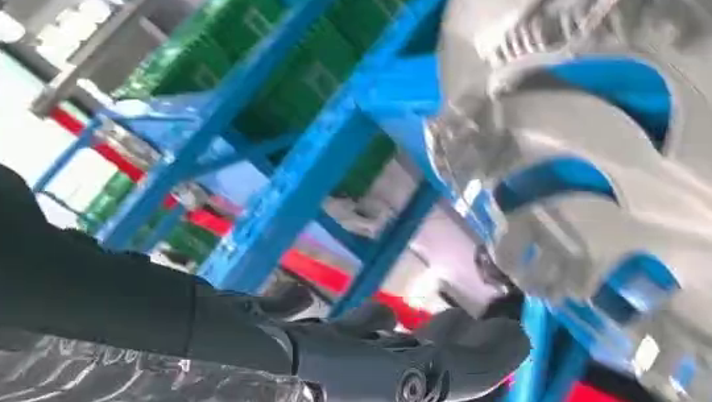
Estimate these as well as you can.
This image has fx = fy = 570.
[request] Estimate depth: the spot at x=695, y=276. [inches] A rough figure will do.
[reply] ~12 inches
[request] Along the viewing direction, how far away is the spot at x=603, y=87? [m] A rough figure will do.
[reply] ~0.24 meters
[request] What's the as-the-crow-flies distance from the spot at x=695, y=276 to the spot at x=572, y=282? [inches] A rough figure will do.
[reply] ~3 inches
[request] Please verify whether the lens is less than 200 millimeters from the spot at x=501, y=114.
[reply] No
